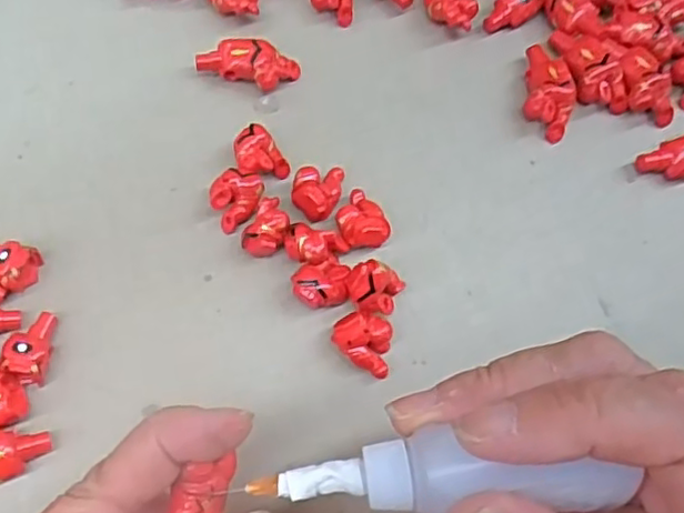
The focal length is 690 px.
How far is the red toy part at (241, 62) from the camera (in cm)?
29.0
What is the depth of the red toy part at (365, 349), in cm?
24.6
